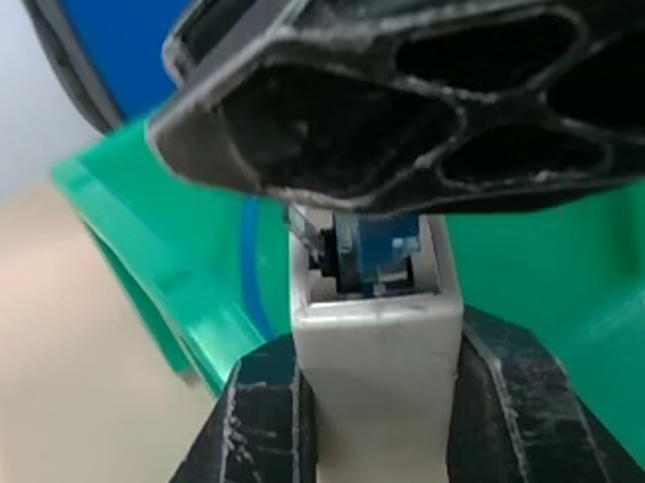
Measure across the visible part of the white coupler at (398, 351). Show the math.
Physical size ~ 1.7 cm
Opposite edges: (300, 355), (460, 350)
Size in the image = sqrt((460 - 300)**2 + (355 - 350)**2) = 160 px
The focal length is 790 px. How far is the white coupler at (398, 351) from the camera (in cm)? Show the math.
Distance from the camera = focal length * physical size / size in the image = 790 * 1.7 / 160 = 8.4 cm
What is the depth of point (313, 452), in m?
0.08
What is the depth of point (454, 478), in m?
0.08
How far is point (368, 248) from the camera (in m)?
0.08
